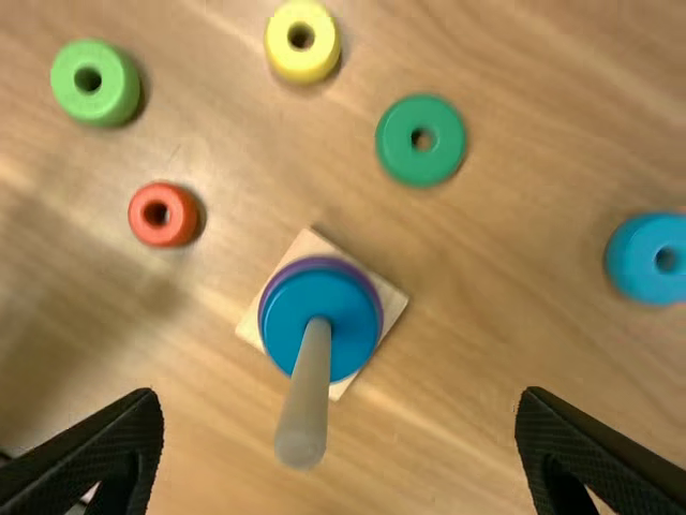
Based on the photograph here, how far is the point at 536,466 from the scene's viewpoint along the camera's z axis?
8.5 centimetres

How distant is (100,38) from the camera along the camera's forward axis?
27.7 cm

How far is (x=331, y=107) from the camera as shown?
0.28 meters

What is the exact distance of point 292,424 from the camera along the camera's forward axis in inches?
5.13

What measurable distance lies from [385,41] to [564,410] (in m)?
0.27

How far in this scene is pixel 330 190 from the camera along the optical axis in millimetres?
286

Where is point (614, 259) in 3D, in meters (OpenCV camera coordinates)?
(0.186, 0.000, 0.276)

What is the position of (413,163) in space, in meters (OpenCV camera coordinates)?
(0.049, -0.061, 0.265)

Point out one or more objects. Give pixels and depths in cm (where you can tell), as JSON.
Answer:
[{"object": "dark blue ring", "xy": [341, 306]}, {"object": "pale peg", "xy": [308, 397], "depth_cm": 14.4}, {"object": "light blue ring", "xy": [635, 258]}, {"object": "purple ring", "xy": [282, 274]}]

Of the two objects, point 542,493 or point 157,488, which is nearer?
point 542,493

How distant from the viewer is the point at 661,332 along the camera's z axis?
0.29 meters

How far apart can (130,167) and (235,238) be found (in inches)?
3.42

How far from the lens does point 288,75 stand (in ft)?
0.88

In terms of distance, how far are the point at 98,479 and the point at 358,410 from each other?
24.4 centimetres

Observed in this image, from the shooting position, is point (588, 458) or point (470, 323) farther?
point (470, 323)

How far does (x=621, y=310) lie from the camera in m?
0.29

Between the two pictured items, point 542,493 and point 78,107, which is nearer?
point 542,493

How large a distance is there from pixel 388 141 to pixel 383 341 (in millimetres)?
137
